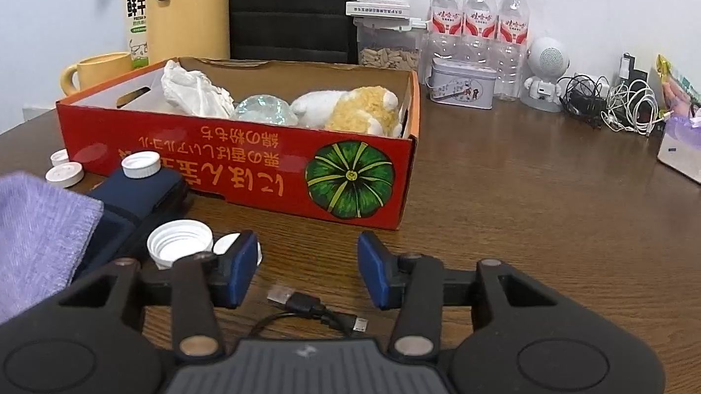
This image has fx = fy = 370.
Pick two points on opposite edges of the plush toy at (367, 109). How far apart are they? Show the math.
Actual size ≈ 5.9 cm
Edge pixels: (335, 106), (397, 113)
Size in pixels = sqrt((397 - 335)^2 + (113 - 106)^2) = 62 px
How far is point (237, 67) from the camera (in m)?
0.47
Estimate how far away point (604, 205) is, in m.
0.27
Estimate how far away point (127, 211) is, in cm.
20.9
